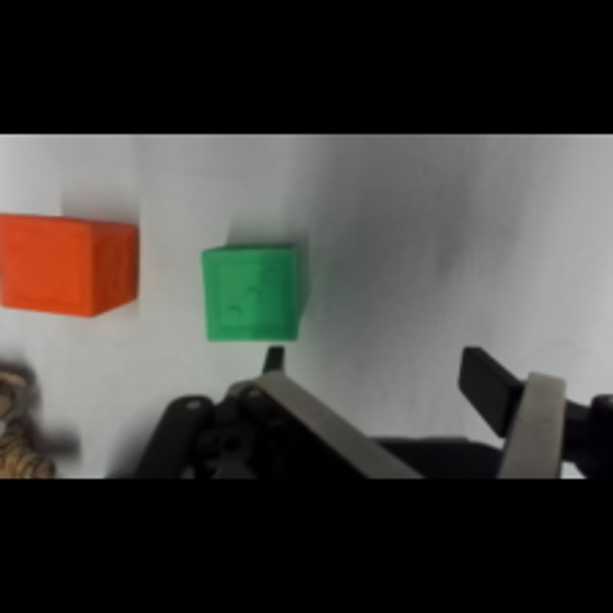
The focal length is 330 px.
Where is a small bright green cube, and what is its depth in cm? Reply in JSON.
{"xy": [253, 294], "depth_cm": 18.4}
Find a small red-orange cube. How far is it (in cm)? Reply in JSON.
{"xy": [47, 264], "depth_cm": 18.4}
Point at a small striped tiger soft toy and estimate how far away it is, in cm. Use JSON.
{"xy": [17, 461], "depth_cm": 23.0}
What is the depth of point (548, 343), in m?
0.24
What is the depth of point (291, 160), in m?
0.22
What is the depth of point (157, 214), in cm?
22.5
